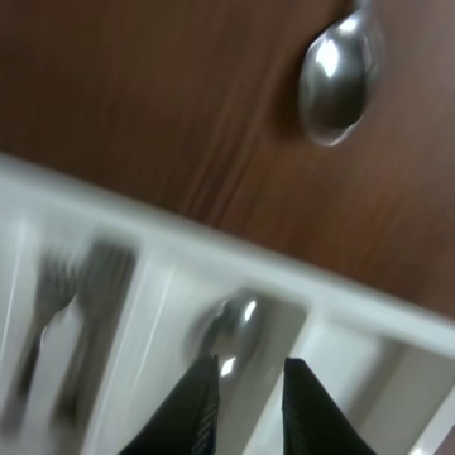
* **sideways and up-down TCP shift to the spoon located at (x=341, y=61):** Right: 5.4 centimetres, up: 6.0 centimetres.
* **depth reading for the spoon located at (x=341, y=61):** 23.8 centimetres.
